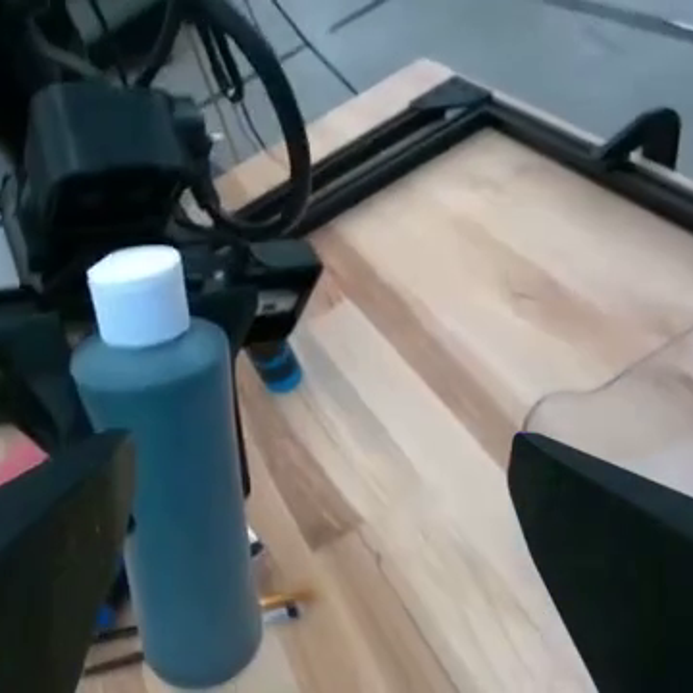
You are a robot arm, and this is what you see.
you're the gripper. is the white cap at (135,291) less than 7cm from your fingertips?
No
